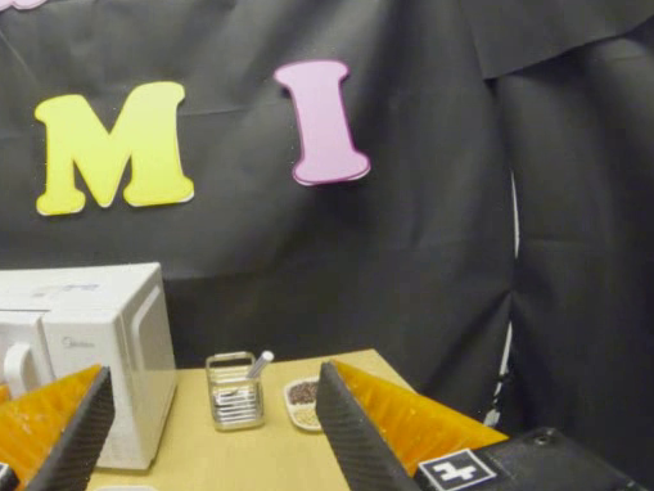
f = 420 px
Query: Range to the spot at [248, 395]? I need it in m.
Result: About 0.610 meters.
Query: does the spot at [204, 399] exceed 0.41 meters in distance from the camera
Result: Yes.
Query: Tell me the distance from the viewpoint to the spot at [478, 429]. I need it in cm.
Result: About 10.2 centimeters.
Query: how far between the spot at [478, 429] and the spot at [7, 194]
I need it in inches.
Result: About 38.3 inches.
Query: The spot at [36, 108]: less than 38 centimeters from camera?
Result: No.
